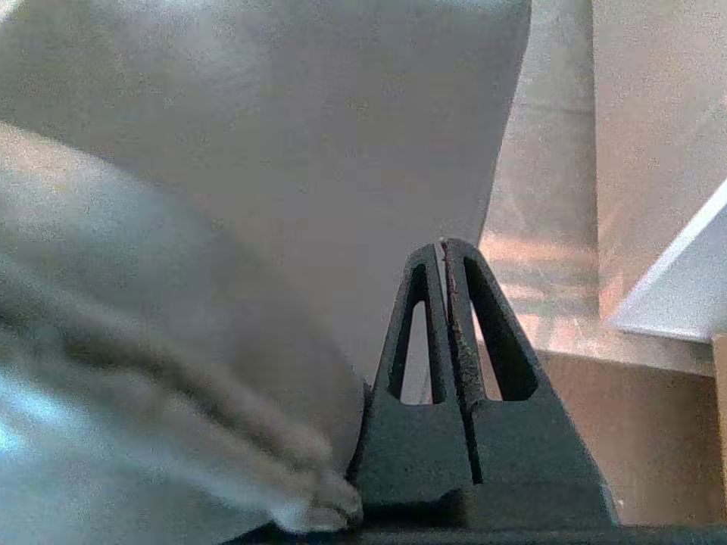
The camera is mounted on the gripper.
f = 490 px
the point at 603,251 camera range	78.6 centimetres
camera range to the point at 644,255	59.8 centimetres
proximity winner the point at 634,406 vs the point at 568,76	The point at 634,406
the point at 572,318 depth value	82.5 centimetres
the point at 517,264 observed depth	88.4 centimetres
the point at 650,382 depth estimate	75.9 centimetres
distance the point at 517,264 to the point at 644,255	29.6 centimetres
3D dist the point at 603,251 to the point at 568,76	54.8 centimetres
